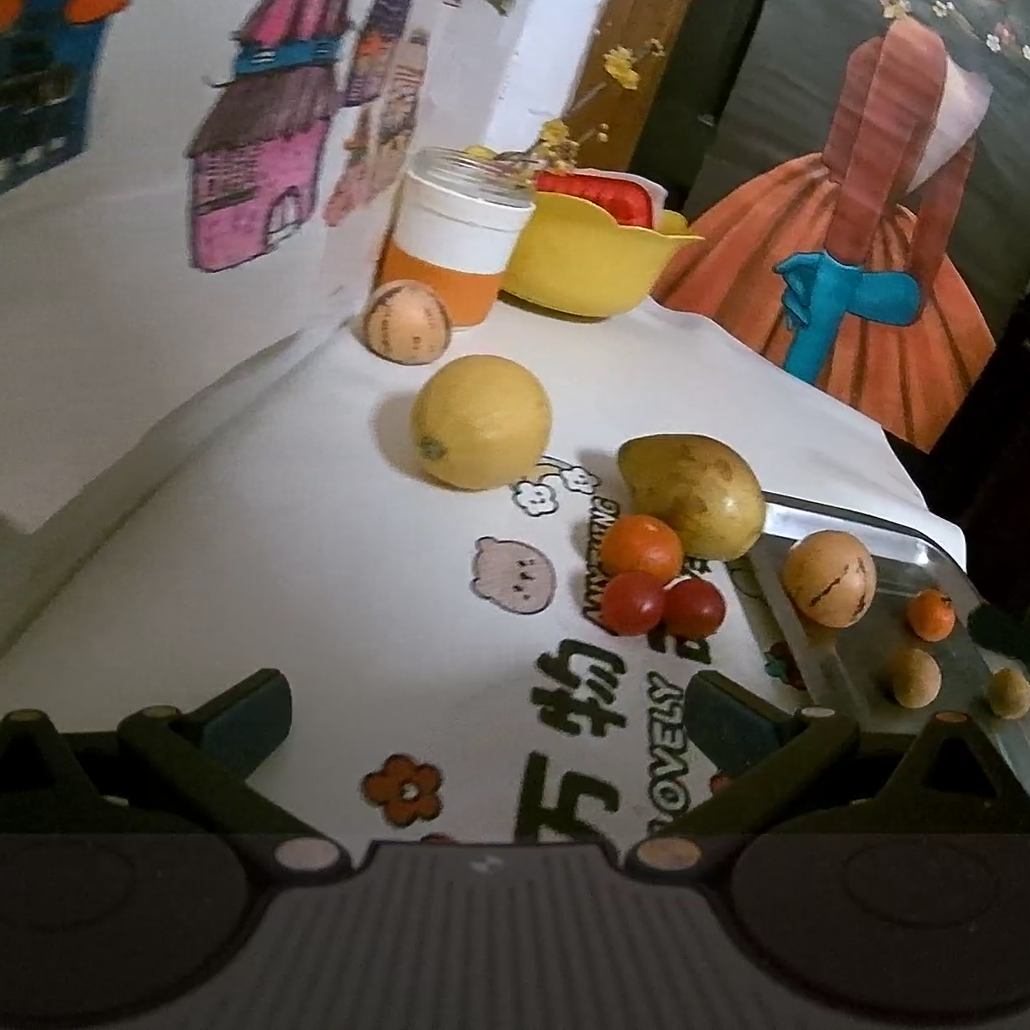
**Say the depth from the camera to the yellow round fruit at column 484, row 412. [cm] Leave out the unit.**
22.9

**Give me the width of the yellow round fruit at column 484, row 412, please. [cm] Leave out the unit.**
5.6

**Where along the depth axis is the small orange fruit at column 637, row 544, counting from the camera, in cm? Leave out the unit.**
23.0

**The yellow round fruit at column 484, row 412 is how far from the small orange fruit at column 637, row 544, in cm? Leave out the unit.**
7.6

